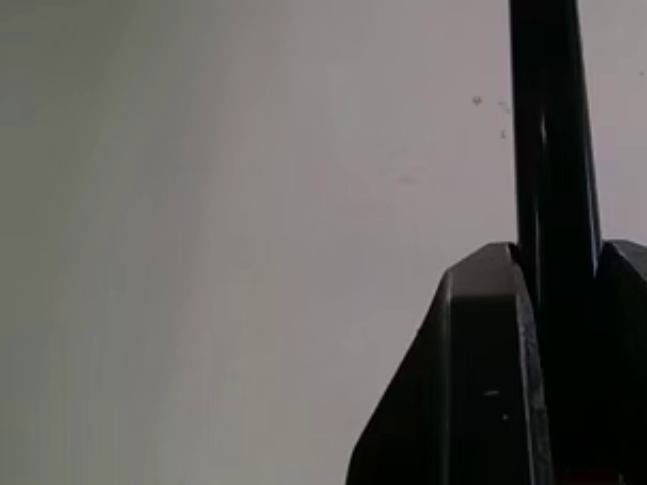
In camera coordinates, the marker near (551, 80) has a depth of 96 millimeters.
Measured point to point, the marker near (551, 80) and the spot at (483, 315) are 37 millimeters apart.
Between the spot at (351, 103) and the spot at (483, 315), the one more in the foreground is the spot at (483, 315).
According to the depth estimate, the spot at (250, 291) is 174 millimeters from the camera.
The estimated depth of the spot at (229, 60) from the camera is 194 millimeters.
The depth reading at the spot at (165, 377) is 167 millimeters.
